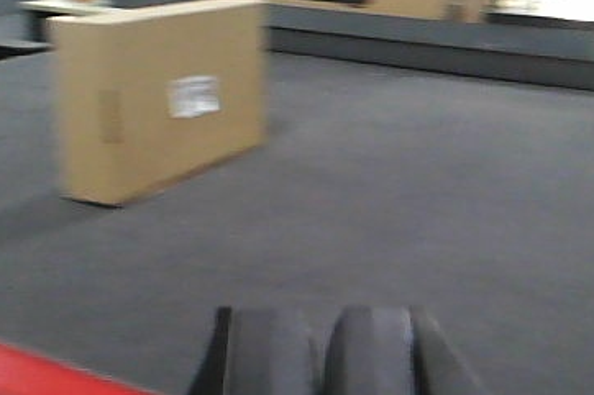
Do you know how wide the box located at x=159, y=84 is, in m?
0.148 m
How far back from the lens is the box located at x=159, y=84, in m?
0.648 m
